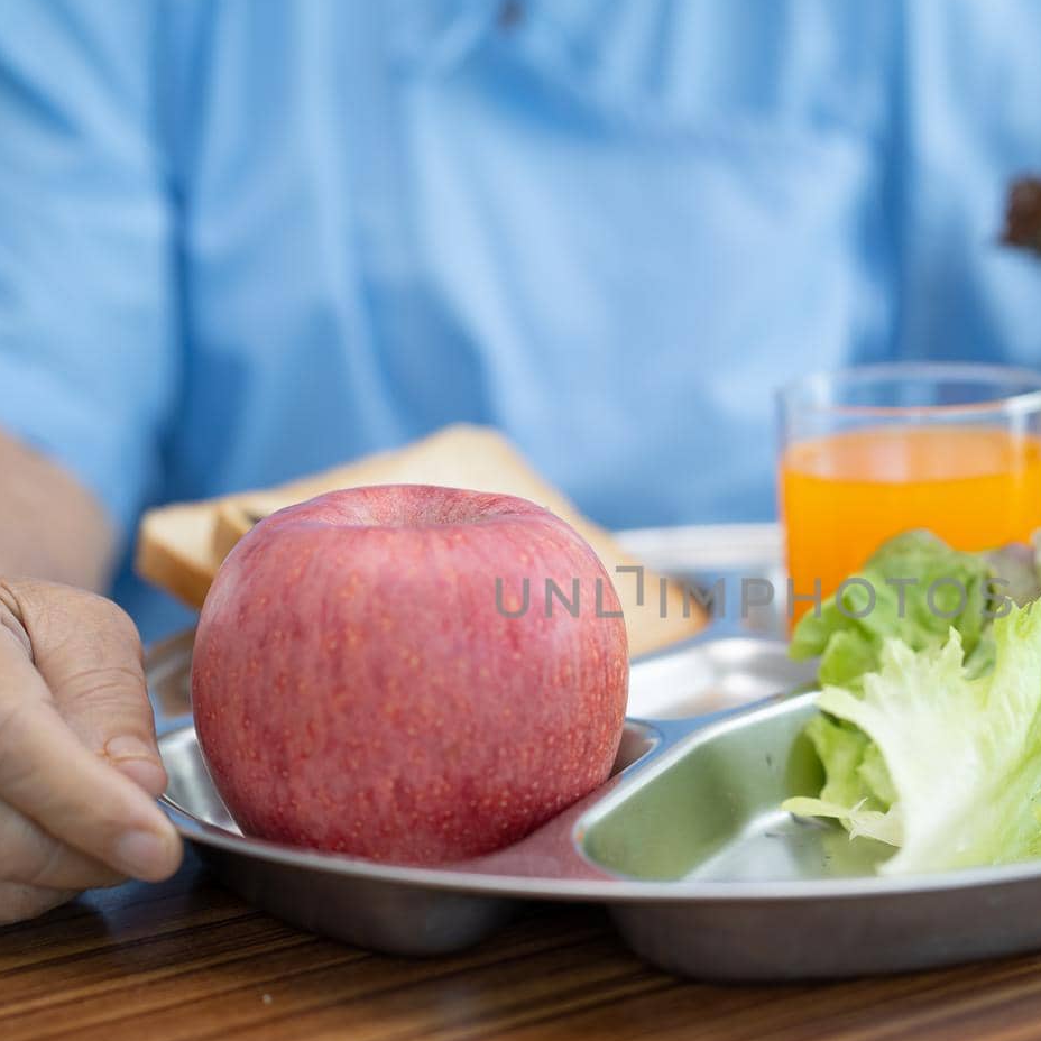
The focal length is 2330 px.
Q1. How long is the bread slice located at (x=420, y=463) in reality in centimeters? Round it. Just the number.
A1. 14

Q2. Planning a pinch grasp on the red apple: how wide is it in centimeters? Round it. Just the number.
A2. 8

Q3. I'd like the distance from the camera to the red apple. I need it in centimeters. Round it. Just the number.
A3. 44

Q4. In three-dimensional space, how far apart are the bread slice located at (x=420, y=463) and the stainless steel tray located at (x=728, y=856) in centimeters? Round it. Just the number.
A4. 17

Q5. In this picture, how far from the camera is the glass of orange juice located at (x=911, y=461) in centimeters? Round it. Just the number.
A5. 57

